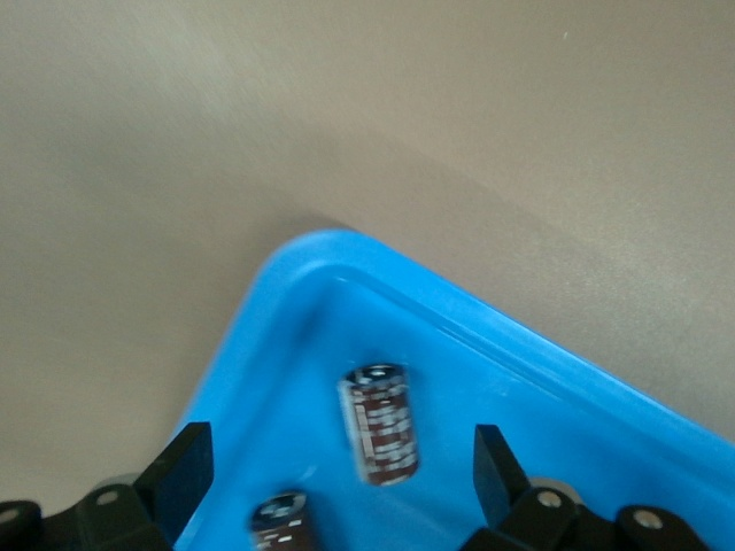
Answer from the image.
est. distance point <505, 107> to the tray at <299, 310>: 0.13 metres
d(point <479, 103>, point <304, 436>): 0.18 metres
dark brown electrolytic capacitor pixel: <379, 423>
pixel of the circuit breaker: no circuit breaker in view
